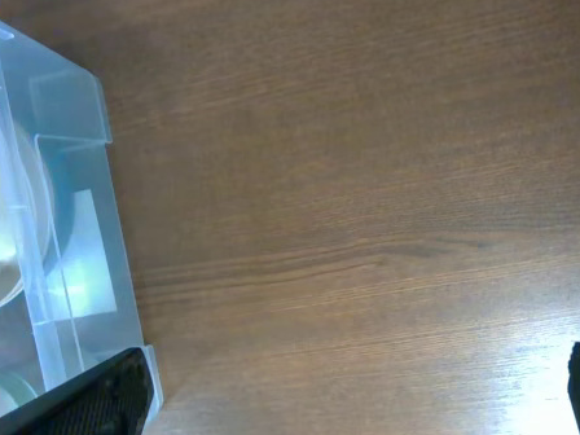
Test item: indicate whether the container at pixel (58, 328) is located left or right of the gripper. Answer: Left
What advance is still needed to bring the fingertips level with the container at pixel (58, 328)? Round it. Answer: Roughly 16 cm
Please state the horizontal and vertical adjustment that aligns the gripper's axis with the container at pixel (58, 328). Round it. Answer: Left 21 cm and down 12 cm
